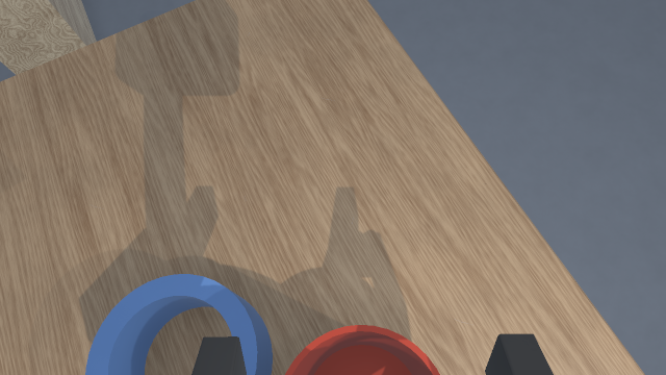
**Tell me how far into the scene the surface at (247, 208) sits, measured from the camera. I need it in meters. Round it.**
0.35 meters

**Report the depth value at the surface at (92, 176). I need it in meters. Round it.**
0.37 meters

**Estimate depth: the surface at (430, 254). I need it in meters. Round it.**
0.33 meters

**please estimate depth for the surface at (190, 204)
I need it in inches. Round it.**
14 inches

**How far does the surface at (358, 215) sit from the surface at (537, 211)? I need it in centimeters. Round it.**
95 centimeters

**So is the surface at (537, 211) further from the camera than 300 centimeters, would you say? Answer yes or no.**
no

